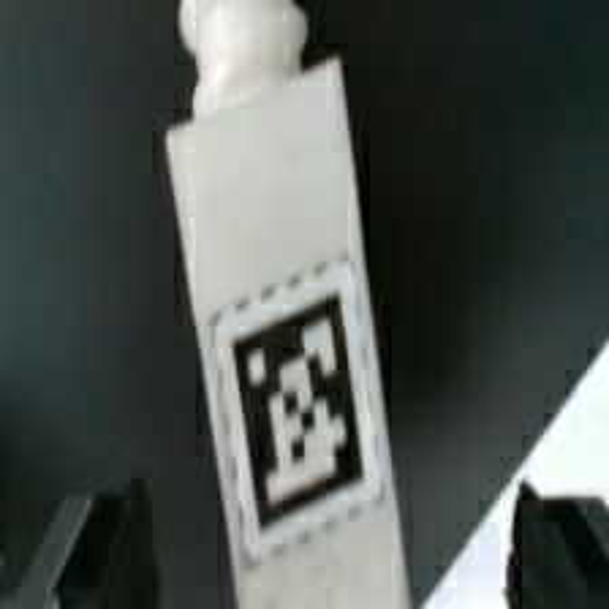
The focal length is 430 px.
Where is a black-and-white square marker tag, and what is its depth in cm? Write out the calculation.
Pixel: (294, 376)
Edges: (227, 418), (367, 402)
Size in pixels = sqrt((367 - 227)^2 + (418 - 402)^2) = 141 px
Real size: about 2.5 cm
Depth = focal length * real size / size in pixels = 430 * 2.5 / 141 = 7.6 cm
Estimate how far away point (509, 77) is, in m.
0.106
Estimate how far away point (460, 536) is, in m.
0.112
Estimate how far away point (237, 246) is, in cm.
7.4
